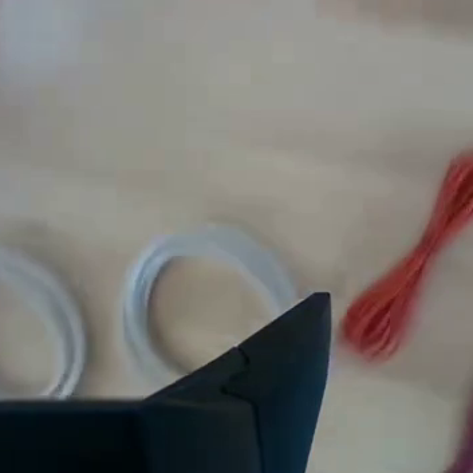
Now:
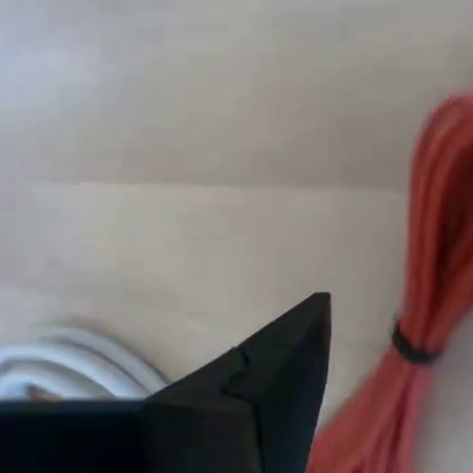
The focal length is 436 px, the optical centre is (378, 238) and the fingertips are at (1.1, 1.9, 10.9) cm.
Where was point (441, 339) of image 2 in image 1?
[442, 243]
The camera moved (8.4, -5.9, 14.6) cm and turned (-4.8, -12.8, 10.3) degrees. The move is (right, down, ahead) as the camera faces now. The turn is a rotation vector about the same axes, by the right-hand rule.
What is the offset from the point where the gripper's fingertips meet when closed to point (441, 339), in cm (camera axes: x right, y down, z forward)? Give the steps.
Same point in image 1: (442, 243)
Lens distortion: small
With the camera's turn undone = (442, 243) rotated by (4.8, 12.8, -10.3) degrees = (543, 184)
Parallax in y = 184 − 339 = -155 px
Pixels from centre = 184 − 238 = -54 px
Depth = (focal length × move down − pixels from centre × move ahead) / parallax = (436 × (-5.9) − (-54) × 14.6) / (-155) = (-2572.4 − (-788.4)) / (-155) = -1784 / (-155) = 11.5 cm
Right of the camera = (x − centre x) × depth / focal length = (441 − 378) × 11.5 / 436 = 1.7 cm
Down from the camera = (y − centre y) × depth / focal length = (339 − 238) × 11.5 / 436 = 2.7 cm
From the fingertips = (right, down, depth) − fingertips = (1.7, 2.7, 11.5) − (1.1, 1.9, 10.9) = (0.6, 0.8, 0.6) cm
Is that point where the fingertips would close? yes
